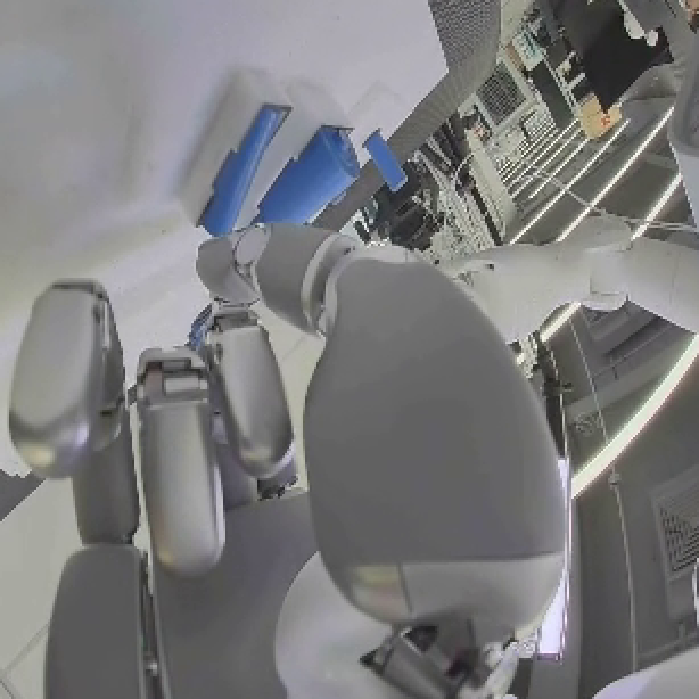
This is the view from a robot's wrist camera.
What's the camera depth reading for the surface at x=242, y=137? Report lengths in centimeters. Reply in plain English.
Its depth is about 8.7 cm.

Let me know whether the surface at x=508, y=306 is farther from the camera than 60 cm. Yes or no?
No.

Between the surface at x=529, y=317 and the surface at x=508, y=306, how far is it? Report lengths in centimeters. Reply in plain English.
3.7 cm or so.

Please identify which of the surface at x=520, y=288 and the surface at x=490, y=235 is nearest the camera. Reply in plain English.
Pretty sure it's the surface at x=520, y=288.

Which of the two, the surface at x=529, y=317 or the surface at x=217, y=142, is further from the camera? Reply in plain English.
My answer is the surface at x=529, y=317.

